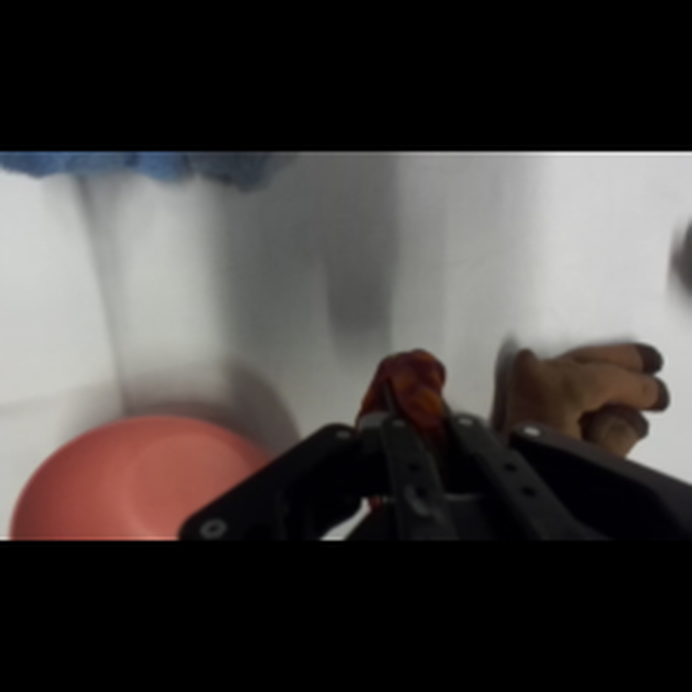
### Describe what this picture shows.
A black gripper holds a reddish-orange item above a white surface, with a pinkish-red bowl on the left, a brown glove with dark fingertips on the right, and blue fabric at the top left.

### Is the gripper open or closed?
The gripper is mostly closed, with its jaws together around something.

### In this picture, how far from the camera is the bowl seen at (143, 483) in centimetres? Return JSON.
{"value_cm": 27.7}

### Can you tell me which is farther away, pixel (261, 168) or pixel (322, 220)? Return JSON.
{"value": "pixel (322, 220)"}

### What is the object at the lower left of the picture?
It is a pinkish-red bowl.

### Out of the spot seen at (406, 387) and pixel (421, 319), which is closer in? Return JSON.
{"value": "spot seen at (406, 387)"}

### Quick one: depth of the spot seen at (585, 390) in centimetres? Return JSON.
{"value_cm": 25.5}

